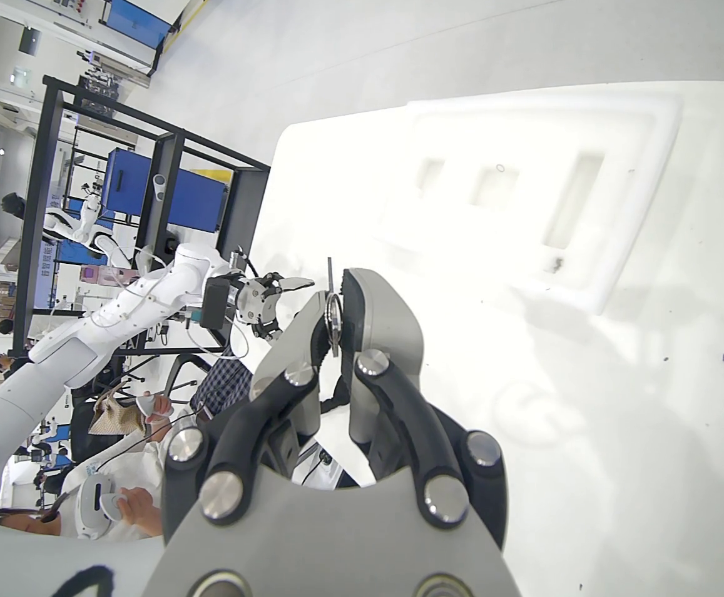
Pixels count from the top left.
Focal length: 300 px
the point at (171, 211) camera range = 1913 mm.
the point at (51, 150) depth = 778 mm.
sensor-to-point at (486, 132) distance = 349 mm.
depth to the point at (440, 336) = 409 mm.
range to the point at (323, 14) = 1670 mm.
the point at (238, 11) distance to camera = 2593 mm.
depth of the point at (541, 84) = 895 mm.
